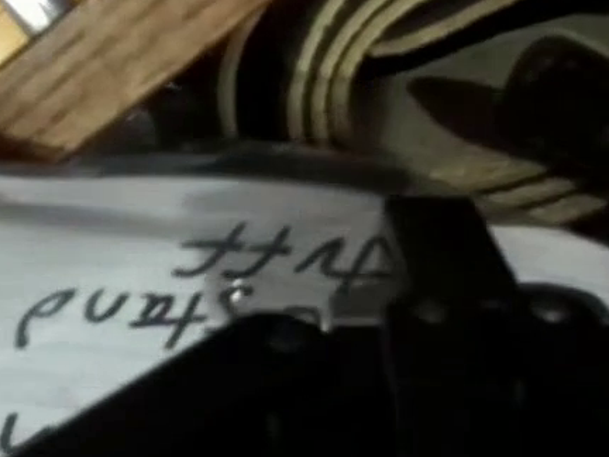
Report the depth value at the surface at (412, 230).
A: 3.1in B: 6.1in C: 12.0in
B: 6.1in
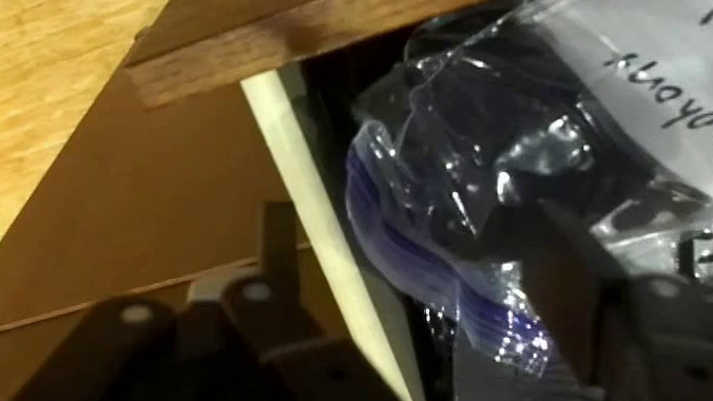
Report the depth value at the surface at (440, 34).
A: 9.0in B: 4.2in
A: 9.0in
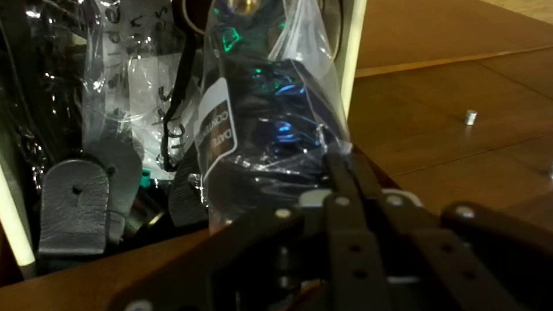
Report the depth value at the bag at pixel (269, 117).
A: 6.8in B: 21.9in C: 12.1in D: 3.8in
A: 6.8in
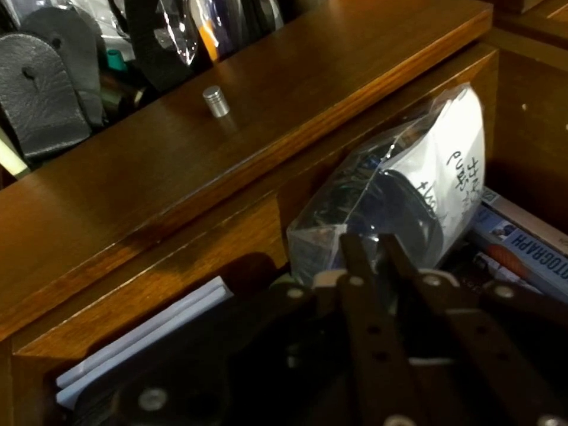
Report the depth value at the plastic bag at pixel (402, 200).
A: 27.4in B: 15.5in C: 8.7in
C: 8.7in
